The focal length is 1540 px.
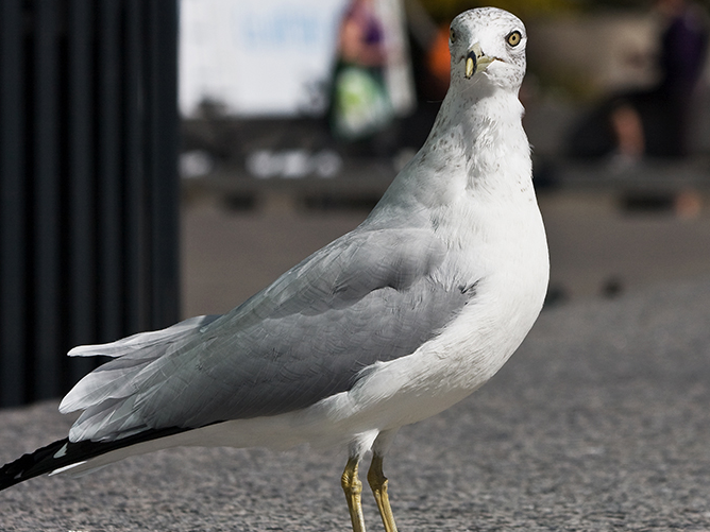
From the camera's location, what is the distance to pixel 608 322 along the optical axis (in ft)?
25.9

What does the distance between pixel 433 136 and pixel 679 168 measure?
15505 mm

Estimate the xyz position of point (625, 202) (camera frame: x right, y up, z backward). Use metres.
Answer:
(2.97, 0.70, -16.91)

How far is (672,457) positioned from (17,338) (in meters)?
2.29

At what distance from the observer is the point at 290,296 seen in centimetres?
326

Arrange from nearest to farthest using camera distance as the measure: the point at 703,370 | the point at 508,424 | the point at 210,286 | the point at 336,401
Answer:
1. the point at 336,401
2. the point at 508,424
3. the point at 703,370
4. the point at 210,286

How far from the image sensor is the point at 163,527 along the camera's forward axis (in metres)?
3.95

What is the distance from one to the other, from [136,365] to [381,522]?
39.8 inches

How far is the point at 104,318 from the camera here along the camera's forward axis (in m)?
5.70

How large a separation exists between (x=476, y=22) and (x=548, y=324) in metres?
4.87

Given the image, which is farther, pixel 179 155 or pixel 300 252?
pixel 300 252

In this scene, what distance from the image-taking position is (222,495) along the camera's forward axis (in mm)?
4317

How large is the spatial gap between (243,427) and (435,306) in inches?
18.8

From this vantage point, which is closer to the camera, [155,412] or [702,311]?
[155,412]

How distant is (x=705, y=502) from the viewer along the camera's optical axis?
4207mm

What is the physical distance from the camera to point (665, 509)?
13.6 ft

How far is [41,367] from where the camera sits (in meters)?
5.55

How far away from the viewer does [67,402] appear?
324cm

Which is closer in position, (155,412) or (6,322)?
(155,412)

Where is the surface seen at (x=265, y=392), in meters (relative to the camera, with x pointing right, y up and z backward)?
(-0.18, -0.26, -3.17)

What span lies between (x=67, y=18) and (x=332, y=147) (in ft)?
45.9

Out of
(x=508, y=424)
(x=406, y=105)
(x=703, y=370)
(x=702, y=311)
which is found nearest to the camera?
(x=508, y=424)

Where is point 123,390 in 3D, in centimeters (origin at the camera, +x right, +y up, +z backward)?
(-49, -26, -327)
